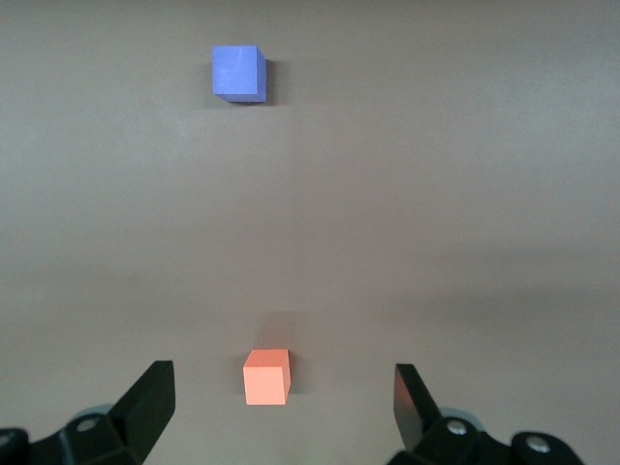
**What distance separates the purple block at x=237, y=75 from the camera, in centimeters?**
48.9cm.

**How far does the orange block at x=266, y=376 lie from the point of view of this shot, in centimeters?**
56.3cm.

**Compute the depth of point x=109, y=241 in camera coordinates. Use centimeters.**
60.7cm.

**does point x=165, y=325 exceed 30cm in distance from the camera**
Yep.

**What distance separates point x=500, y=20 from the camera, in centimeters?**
51.1cm.

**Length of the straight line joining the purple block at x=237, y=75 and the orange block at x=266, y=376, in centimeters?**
43.0cm.

